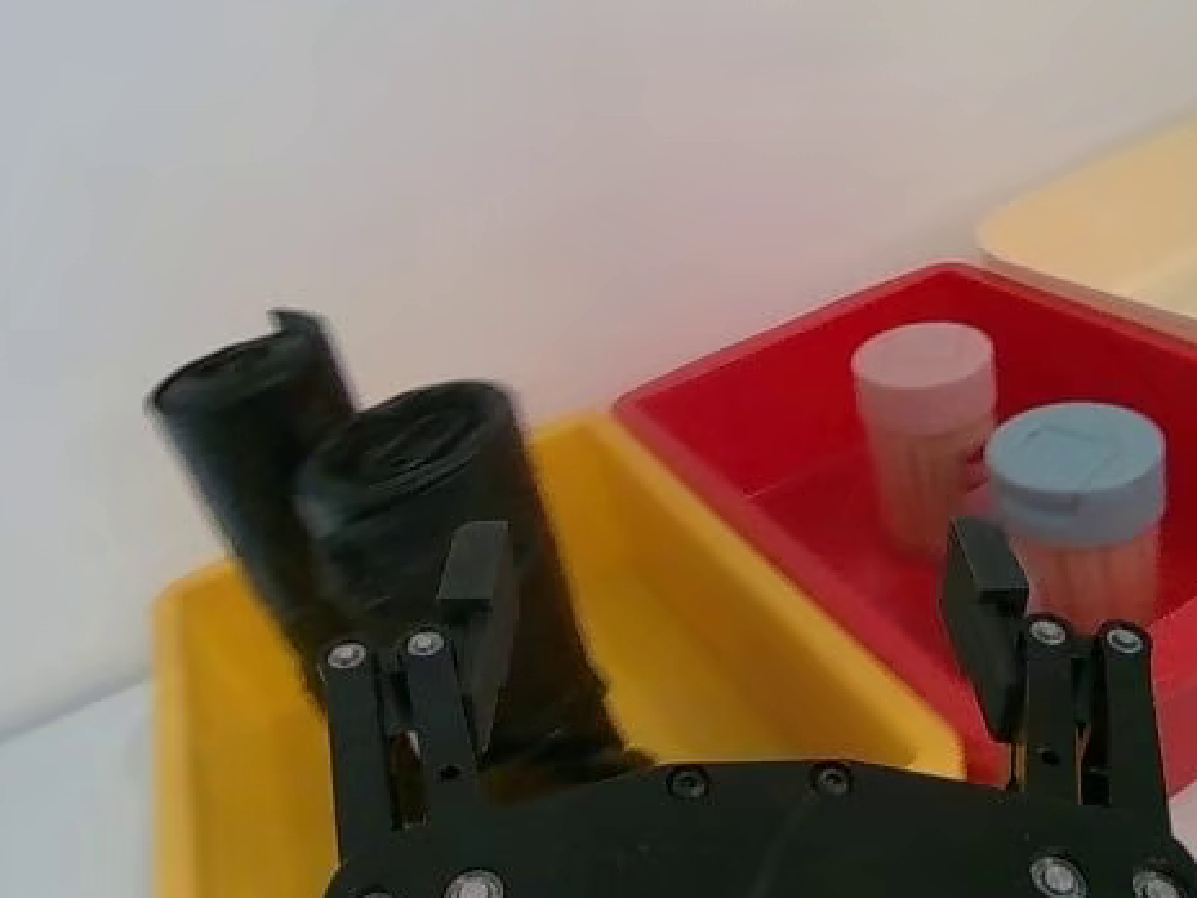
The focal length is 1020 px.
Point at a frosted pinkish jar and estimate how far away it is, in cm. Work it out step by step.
Position in the image: (922, 429)
Edge pixels: (920, 323), (938, 557)
Size in pixels = √((938 - 920)² + (557 - 323)²) = 235 px
Actual size ≈ 8.9 cm
Depth = focal length × actual size / size in pixels = 1020 × 8.9 / 235 = 38.6 cm
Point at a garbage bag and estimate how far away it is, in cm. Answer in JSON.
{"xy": [408, 468], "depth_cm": 20.5}
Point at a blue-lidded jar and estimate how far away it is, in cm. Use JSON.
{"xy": [1077, 499], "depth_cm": 28.3}
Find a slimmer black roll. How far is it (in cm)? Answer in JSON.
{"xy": [243, 439], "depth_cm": 25.8}
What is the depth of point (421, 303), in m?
0.446
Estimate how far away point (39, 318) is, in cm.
38.6
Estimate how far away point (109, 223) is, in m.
0.383
